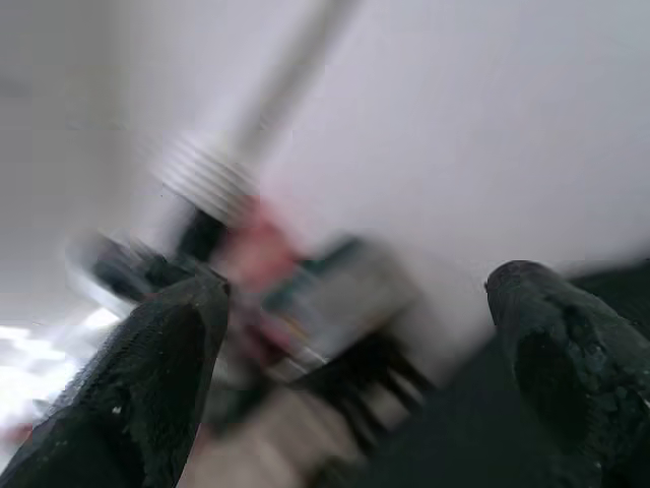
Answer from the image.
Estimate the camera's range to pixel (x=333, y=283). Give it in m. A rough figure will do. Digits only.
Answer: 0.93
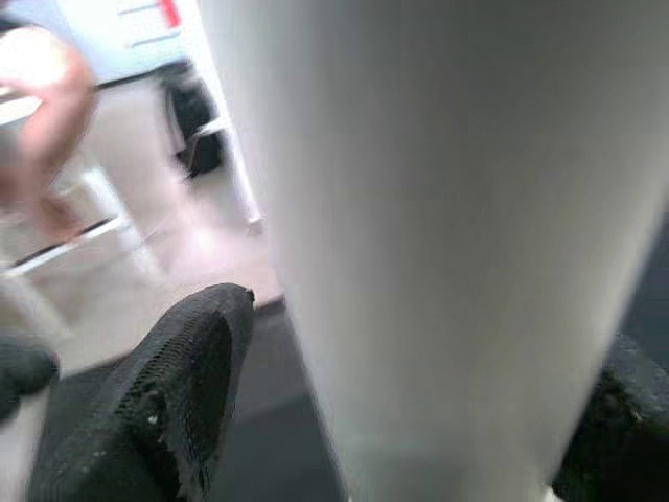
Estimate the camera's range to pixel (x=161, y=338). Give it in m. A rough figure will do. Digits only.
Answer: 0.07
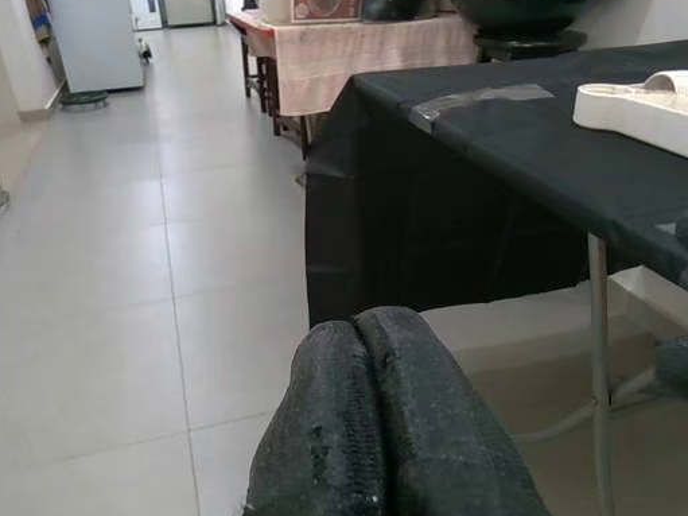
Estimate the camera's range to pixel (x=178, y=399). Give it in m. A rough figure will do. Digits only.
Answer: 1.17
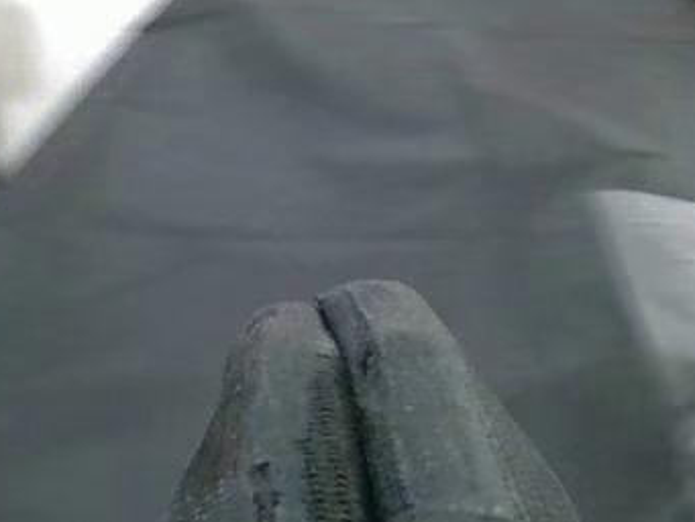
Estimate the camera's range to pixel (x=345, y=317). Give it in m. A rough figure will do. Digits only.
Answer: 0.08
